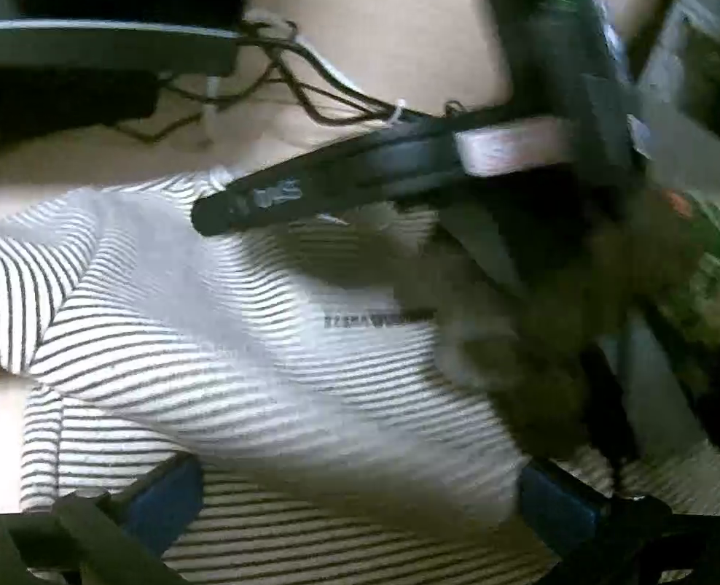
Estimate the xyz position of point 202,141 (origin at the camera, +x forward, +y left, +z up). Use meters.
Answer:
(0.338, 0.102, 0.100)

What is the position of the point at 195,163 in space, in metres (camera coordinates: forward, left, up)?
(0.316, 0.099, 0.079)

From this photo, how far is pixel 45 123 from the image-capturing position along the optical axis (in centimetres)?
28.7

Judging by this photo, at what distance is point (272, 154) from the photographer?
1.163 ft

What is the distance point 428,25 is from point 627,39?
21.0cm

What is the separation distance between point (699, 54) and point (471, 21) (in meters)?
0.206

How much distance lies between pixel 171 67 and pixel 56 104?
0.169 meters

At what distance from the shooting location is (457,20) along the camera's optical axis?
0.411m

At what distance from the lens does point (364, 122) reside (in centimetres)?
41.1

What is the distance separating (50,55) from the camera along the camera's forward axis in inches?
6.09

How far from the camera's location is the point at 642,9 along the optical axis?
44.1 cm

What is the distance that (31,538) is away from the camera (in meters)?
0.078

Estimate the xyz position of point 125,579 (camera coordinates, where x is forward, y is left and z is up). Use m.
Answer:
(0.066, 0.034, -0.041)

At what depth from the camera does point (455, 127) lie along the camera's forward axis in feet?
0.439

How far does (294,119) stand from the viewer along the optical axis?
1.278 ft
